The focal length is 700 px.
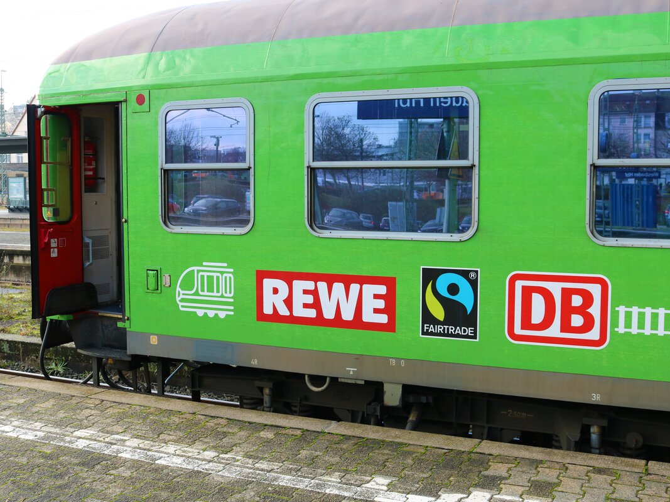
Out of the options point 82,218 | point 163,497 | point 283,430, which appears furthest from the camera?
point 82,218

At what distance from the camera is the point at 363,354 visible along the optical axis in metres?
5.04

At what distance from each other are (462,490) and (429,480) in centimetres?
22

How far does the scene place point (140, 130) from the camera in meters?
5.70

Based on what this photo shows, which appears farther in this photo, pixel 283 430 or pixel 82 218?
pixel 82 218

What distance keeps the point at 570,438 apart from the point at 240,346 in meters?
2.51

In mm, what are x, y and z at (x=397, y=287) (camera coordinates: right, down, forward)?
(435, 250, 4868)

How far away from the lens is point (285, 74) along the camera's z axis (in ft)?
16.8

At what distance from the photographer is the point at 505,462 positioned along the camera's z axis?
175 inches

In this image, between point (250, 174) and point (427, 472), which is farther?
point (250, 174)

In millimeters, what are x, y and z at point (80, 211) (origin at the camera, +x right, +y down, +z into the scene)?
(-2417, -378, 6721)

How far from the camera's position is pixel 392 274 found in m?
4.88

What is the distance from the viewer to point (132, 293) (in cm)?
589

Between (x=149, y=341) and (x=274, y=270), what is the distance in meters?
1.38

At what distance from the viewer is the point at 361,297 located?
4994mm

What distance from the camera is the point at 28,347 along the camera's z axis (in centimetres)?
883

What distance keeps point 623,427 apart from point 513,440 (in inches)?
37.4

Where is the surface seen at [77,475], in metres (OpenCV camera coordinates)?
(-1.61, 1.41, 4.44)

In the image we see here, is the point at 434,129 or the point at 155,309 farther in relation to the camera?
the point at 155,309

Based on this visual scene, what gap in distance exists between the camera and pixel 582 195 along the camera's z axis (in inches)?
172

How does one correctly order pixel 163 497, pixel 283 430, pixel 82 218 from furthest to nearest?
pixel 82 218 > pixel 283 430 > pixel 163 497

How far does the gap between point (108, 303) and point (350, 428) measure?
3.14m

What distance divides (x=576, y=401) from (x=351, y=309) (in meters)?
1.63
